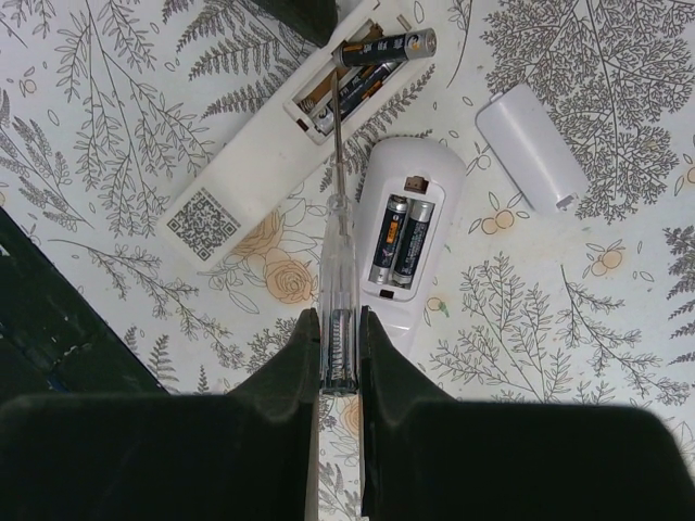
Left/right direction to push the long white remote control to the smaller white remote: right.
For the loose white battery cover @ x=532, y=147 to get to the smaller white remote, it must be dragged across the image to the left.
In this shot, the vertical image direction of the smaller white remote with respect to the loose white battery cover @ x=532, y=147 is down.
